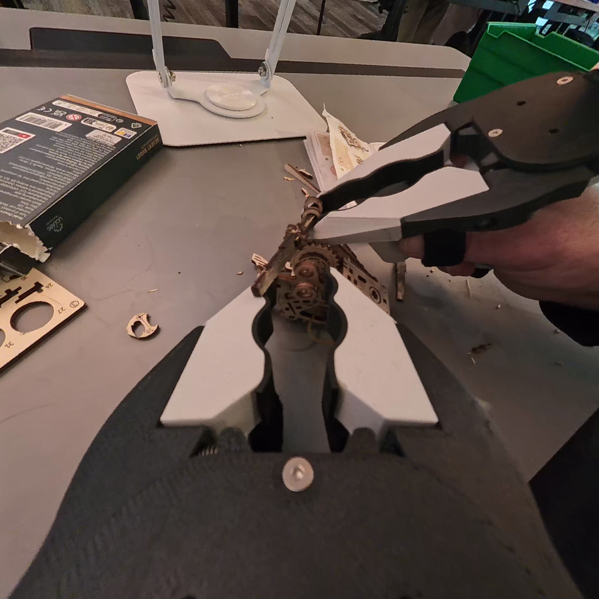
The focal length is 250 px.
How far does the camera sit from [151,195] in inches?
8.97

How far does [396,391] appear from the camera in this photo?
69 millimetres

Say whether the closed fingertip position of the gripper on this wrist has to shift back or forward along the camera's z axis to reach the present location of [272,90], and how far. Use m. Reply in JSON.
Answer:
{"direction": "forward", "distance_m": 0.215}

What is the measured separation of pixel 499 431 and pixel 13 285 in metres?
0.338

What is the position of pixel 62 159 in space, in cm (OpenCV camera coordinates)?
(-18.2, -10.8, 19.3)

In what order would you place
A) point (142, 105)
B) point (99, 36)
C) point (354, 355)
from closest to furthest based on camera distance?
point (354, 355) → point (142, 105) → point (99, 36)

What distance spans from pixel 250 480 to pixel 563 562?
8.38 inches

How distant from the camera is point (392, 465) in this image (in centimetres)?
5.0

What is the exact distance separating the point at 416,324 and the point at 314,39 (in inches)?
25.70

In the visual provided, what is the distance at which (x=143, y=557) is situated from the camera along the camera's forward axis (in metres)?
0.040

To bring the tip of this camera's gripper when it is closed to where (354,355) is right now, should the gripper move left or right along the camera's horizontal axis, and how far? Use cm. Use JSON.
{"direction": "right", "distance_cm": 1.8}

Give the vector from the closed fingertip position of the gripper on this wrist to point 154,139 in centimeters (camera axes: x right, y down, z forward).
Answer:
(-14.2, -14.2, 9.5)

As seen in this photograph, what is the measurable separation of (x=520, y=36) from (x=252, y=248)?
0.698 metres

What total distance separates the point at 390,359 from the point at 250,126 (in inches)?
13.27

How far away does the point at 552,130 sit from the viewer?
0.382 feet

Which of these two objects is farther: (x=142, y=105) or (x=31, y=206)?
(x=142, y=105)

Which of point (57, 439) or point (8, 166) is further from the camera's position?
point (8, 166)

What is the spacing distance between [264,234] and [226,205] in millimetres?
48

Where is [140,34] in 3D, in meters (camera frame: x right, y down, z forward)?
(-0.247, -0.412, 0.391)

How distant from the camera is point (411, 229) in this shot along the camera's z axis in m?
0.133

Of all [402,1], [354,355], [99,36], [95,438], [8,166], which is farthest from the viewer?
[402,1]

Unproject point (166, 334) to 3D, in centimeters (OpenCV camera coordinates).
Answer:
(-8.9, 2.3, 16.8)

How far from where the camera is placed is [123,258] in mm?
191

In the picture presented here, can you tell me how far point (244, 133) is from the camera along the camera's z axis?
29.9cm

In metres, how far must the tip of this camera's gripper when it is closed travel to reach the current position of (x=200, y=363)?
0.088

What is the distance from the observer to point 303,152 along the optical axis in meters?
0.307

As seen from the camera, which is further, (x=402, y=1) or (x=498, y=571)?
(x=402, y=1)
